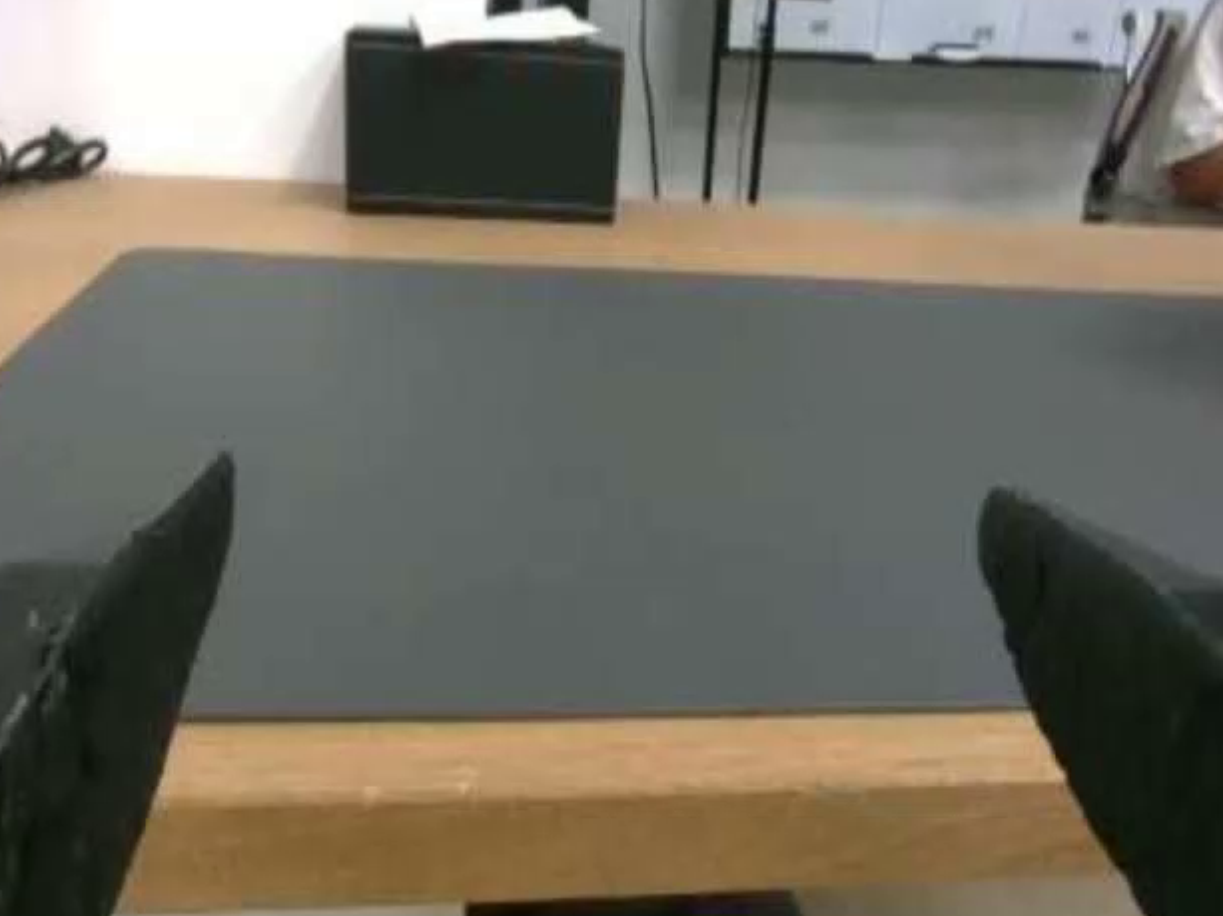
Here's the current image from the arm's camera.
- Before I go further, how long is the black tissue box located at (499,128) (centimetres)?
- About 19.6 centimetres.
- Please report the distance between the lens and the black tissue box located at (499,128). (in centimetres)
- About 68.6 centimetres.
